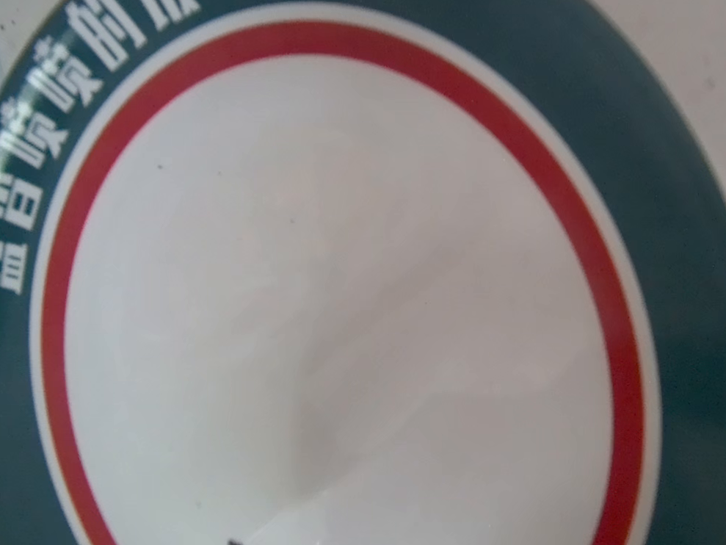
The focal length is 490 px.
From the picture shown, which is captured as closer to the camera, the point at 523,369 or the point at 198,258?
the point at 523,369

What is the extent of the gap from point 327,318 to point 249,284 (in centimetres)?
2.0

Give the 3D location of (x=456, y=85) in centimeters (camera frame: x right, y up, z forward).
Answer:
(1.8, 3.2, 9.3)

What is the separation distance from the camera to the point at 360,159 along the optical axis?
0.106 metres

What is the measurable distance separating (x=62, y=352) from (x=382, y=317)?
0.277 ft

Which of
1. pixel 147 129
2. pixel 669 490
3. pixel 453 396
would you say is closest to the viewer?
pixel 669 490

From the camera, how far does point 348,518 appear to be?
114mm

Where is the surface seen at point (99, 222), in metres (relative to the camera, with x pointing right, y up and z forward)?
(-0.060, 0.010, 0.135)

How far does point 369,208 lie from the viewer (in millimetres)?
107

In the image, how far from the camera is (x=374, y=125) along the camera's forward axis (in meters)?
0.104

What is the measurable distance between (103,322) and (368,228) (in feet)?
0.241

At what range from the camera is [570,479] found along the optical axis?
0.087m

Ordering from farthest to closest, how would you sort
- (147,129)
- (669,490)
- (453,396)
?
(147,129) → (453,396) → (669,490)

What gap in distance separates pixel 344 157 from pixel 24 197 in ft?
0.261

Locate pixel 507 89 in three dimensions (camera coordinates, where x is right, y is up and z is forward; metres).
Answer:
(0.026, 0.030, 0.087)

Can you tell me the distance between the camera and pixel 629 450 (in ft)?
0.260

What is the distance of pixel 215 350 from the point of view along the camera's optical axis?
4.99 inches

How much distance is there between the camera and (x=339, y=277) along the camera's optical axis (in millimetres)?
111

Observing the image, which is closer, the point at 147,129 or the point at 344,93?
the point at 344,93

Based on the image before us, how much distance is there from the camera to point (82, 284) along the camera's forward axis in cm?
13.9

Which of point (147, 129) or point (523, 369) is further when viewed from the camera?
point (147, 129)

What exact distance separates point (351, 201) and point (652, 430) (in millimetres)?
73
